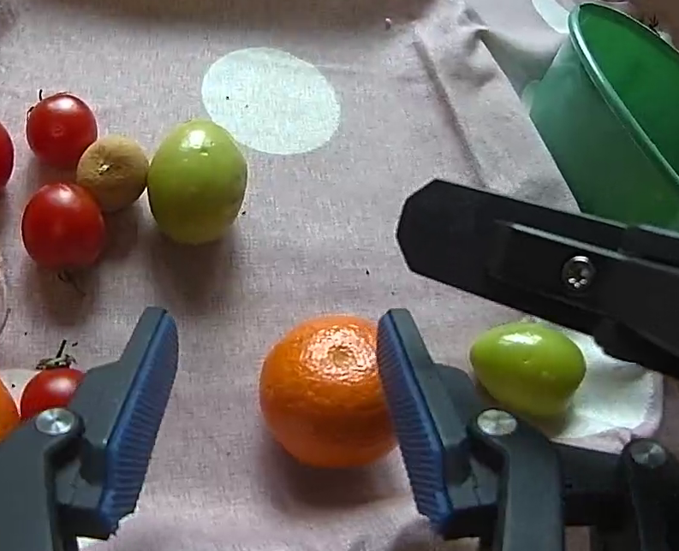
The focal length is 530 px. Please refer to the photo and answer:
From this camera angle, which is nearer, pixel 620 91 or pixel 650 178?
pixel 650 178

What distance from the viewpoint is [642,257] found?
0.066 metres

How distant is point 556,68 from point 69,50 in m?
0.242

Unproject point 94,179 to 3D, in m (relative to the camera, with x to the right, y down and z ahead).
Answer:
(-0.081, -0.030, 0.158)

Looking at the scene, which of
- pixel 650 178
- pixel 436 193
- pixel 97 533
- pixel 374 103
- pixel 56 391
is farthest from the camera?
pixel 374 103

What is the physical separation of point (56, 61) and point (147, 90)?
0.046 metres

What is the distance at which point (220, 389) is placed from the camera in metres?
0.162

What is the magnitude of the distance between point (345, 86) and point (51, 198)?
0.160m

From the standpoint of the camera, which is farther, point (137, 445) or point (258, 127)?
point (258, 127)

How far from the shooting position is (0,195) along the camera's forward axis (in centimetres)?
15.9

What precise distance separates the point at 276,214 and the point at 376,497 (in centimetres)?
11.1

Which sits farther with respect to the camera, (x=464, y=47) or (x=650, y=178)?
(x=464, y=47)

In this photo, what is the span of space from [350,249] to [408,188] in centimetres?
4.5

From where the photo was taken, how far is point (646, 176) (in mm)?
187

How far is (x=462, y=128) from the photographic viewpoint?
0.791 ft

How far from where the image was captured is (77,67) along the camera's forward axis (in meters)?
0.198

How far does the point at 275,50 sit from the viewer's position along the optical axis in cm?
24.8

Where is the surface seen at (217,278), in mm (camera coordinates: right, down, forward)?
(-42, 1, 180)

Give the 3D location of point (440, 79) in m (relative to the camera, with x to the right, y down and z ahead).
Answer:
(0.053, -0.098, 0.252)

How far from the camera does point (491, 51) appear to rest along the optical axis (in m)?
0.270

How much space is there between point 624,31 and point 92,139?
32.4cm

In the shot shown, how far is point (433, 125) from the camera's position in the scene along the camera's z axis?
0.246m

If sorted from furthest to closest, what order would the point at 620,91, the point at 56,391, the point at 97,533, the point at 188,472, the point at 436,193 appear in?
the point at 620,91
the point at 188,472
the point at 56,391
the point at 436,193
the point at 97,533
